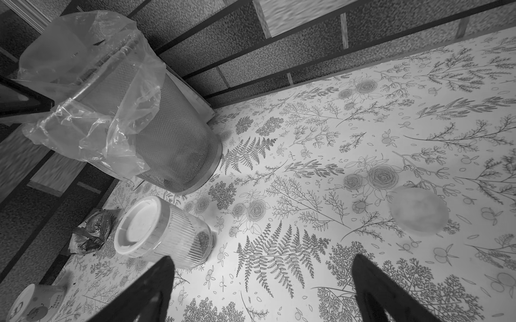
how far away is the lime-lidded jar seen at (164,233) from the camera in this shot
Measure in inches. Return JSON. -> {"result_in": 9.8}
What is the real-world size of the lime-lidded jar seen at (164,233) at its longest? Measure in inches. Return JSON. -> {"result_in": 5.7}
